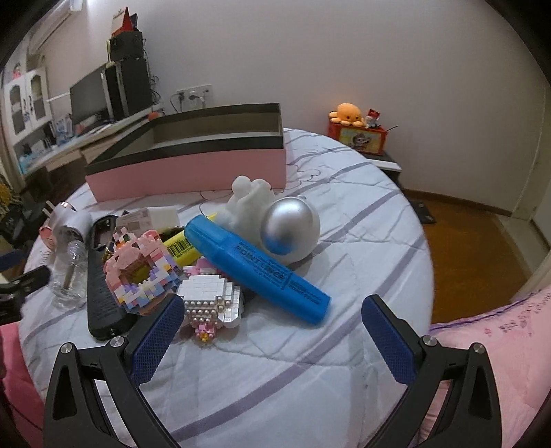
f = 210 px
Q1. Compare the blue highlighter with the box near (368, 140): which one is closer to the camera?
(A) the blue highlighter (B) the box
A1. (A) the blue highlighter

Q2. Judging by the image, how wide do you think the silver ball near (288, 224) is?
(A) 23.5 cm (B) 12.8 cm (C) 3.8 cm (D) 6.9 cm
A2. (C) 3.8 cm

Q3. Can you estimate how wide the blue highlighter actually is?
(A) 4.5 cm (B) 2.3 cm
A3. (B) 2.3 cm

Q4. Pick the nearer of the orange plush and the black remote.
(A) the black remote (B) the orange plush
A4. (A) the black remote

